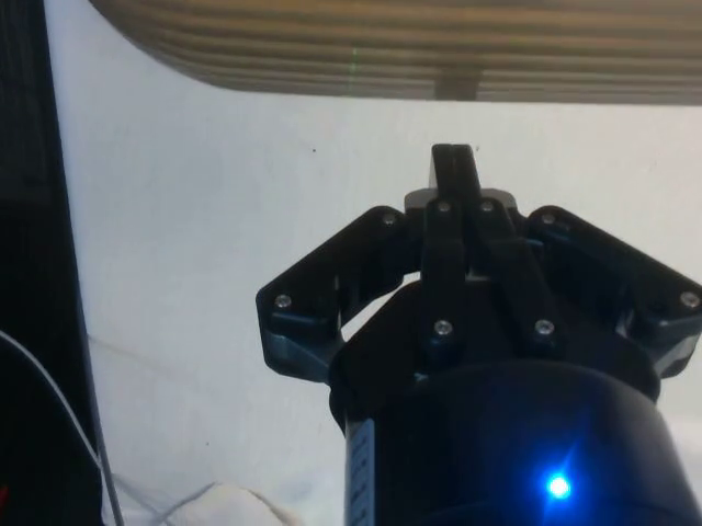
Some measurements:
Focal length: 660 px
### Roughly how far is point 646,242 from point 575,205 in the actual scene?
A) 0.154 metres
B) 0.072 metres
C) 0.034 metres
B) 0.072 metres

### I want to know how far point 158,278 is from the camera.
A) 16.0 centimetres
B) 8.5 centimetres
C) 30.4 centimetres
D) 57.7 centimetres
D) 57.7 centimetres

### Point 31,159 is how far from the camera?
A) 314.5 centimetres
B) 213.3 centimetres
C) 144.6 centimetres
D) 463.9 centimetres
C) 144.6 centimetres

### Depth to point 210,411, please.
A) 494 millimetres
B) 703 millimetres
B) 703 millimetres

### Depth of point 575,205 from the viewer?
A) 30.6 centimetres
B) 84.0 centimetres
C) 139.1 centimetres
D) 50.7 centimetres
D) 50.7 centimetres

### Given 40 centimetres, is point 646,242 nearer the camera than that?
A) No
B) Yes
A) No

